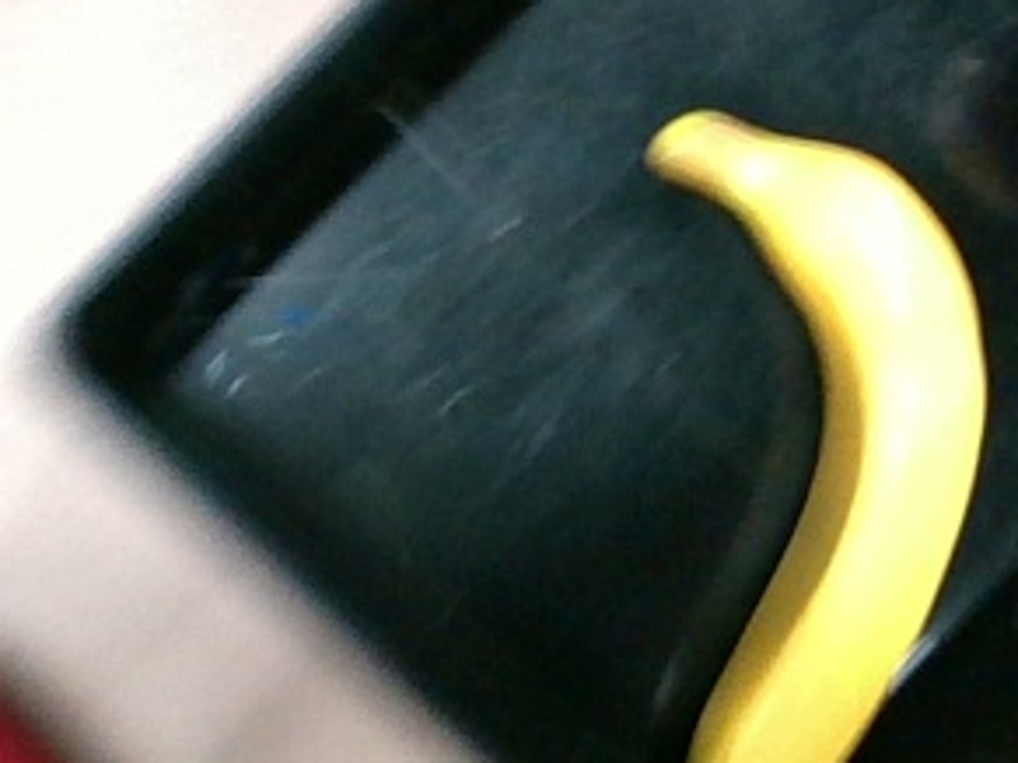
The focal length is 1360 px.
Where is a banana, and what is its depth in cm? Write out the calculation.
Location: (851, 239)
Edge pixels: (810, 142), (843, 760)
Size in the image = sqrt((843 - 810)**2 + (760 - 142)**2) = 619 px
True size ~ 16.2 cm
Depth = focal length * true size / size in the image = 1360 * 16.2 / 619 = 35.6 cm
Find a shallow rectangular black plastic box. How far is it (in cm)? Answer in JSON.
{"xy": [484, 372], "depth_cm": 36.5}
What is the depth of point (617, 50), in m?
0.362
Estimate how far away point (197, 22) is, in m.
0.348
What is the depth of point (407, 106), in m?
0.354
